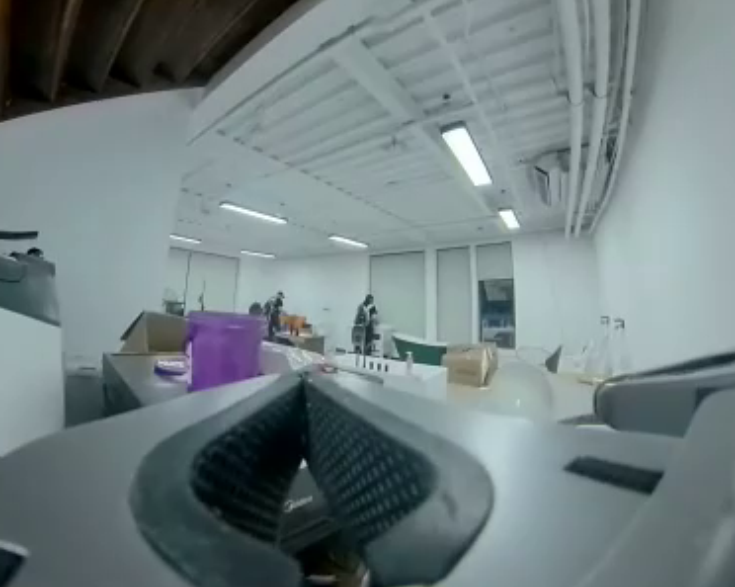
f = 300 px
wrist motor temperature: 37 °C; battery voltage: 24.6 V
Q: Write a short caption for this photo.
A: Gripper's view of a white workshop
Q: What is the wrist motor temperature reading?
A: The wrist motor temperature is 37 °C.
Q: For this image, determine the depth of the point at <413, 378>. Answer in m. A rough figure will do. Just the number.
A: 3.2
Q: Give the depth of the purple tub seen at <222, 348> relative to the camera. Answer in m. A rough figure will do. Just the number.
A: 0.5
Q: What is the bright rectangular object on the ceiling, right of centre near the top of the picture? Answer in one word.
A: Light
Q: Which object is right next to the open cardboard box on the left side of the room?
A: A purple tub is next to the open cardboard box.
